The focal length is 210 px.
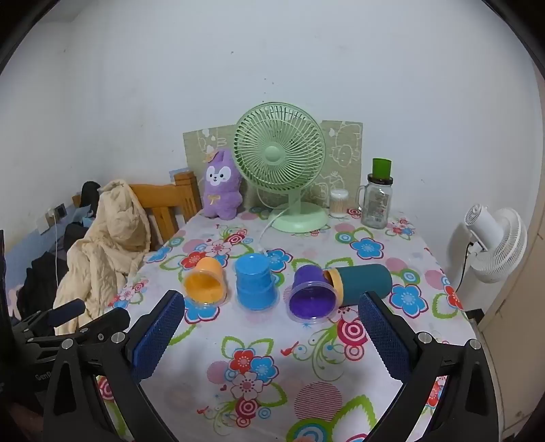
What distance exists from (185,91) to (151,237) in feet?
2.088

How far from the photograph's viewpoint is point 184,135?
2.096 feet

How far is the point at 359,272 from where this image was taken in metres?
0.311

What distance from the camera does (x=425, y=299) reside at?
29.4 centimetres

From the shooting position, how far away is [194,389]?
0.205 m

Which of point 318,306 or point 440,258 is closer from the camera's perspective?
point 318,306

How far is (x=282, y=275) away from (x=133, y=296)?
32.0cm

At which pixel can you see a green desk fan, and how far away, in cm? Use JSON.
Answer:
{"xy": [281, 170], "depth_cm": 43.8}

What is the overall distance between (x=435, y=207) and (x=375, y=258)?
427 millimetres

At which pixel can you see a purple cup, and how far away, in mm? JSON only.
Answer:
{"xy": [312, 294], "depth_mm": 336}

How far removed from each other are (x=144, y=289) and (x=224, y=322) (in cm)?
20.9

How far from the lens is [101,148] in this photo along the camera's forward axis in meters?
0.705

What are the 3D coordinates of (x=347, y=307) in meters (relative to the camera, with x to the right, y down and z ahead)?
(0.128, 0.124, 0.314)

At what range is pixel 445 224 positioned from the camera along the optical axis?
1.960ft

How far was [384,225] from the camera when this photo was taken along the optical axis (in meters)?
0.520

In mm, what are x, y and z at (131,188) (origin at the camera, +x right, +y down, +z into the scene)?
(-591, -190, 737)

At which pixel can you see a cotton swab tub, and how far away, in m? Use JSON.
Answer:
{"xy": [339, 203], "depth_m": 0.579}

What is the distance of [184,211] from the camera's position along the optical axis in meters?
0.733

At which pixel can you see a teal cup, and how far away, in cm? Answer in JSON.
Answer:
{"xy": [363, 282], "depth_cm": 29.7}

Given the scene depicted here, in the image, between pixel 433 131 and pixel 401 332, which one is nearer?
pixel 401 332

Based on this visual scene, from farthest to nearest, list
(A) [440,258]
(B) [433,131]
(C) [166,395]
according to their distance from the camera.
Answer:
(A) [440,258]
(B) [433,131]
(C) [166,395]

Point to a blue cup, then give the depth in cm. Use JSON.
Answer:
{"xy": [254, 283], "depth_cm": 30.1}

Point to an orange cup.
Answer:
(206, 281)
